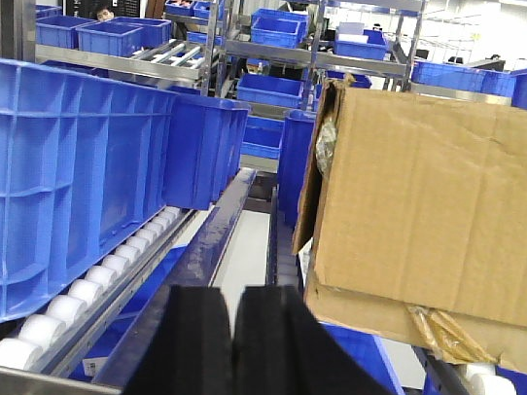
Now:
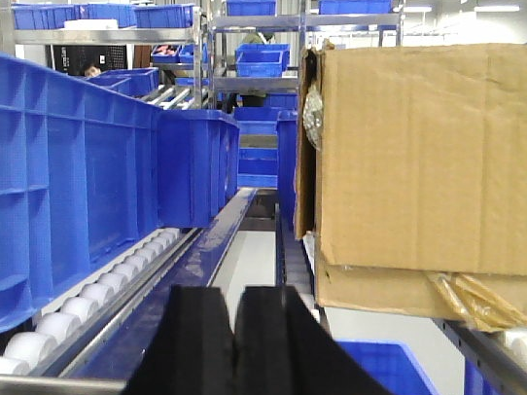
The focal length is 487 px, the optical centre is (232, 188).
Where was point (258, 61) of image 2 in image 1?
[273, 29]
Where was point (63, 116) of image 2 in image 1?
[91, 114]
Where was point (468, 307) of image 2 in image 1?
[438, 340]
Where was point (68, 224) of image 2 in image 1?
[84, 213]
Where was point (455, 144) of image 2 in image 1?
[452, 194]
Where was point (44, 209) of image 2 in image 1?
[66, 203]
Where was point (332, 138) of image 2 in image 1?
[339, 171]
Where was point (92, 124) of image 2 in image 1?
[115, 117]
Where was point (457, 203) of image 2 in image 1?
[444, 247]
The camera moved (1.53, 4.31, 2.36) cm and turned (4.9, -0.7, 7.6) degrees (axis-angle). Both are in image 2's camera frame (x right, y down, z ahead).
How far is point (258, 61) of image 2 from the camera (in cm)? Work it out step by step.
Same point in image 1: (273, 29)
Lens distortion: small
Corrected for the turn = (273, 29) rotated by (-4.9, 0.7, -7.6) degrees = (260, 69)
Shift in y = 69 - 61 = 8 px, too small to triangulate
Depth by eye: about 269.8 cm
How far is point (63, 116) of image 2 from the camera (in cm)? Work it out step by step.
Same point in image 1: (91, 114)
Lens distortion: small
Corrected for the turn = (91, 114) rotated by (-4.9, 0.7, -7.6) degrees = (93, 175)
Shift in y = 175 - 116 = 59 px
Pixels from centre = 175 - 188 = -13 px
Depth = (focal length * move down - pixels from centre * move ahead) / shift = (487 * 4.31 - (-13) * 2.36) / 59 = (2098.97 - (-30.68)) / 59 = 2129.65 / 59 = 36.1 cm
